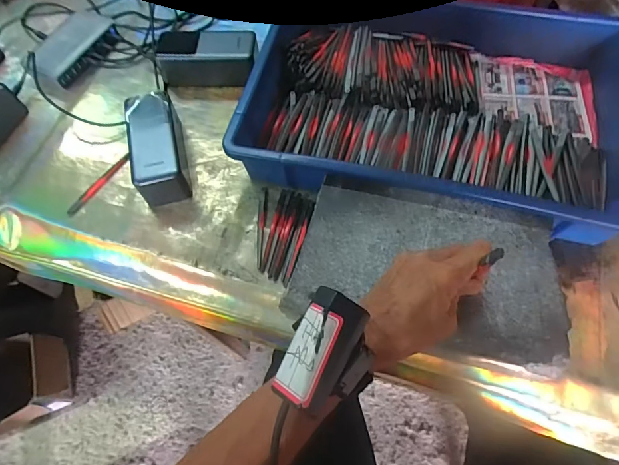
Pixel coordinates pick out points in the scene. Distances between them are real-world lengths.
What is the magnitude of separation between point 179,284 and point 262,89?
0.244 meters

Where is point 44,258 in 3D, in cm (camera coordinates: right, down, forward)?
(-31.0, 3.0, 46.6)

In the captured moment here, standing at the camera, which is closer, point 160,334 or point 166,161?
point 166,161

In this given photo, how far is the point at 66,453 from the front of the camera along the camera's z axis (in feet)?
2.724

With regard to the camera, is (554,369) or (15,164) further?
(15,164)

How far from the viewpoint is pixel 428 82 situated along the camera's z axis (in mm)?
490

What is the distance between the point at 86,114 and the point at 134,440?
683 mm

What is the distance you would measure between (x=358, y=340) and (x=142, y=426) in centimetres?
80.3

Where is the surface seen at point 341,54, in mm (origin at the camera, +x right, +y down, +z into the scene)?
(41, -228, 510)

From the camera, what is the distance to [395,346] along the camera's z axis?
0.889 feet

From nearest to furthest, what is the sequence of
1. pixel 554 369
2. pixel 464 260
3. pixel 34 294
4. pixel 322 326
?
pixel 322 326 → pixel 464 260 → pixel 554 369 → pixel 34 294

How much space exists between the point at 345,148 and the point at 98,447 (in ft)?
2.718

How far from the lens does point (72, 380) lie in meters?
0.900

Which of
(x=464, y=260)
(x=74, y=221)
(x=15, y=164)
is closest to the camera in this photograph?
(x=464, y=260)

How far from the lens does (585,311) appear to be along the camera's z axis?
15.79 inches

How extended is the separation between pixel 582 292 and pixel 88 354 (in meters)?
0.971

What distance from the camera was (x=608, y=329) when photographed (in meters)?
0.393

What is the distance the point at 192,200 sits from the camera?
1.558 feet

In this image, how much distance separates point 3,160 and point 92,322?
53.1cm

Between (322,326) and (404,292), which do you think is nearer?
(322,326)

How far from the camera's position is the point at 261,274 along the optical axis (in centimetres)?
43.4

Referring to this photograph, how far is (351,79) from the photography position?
0.498 metres

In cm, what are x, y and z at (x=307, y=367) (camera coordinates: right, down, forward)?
(-0.1, 7.7, 22.7)
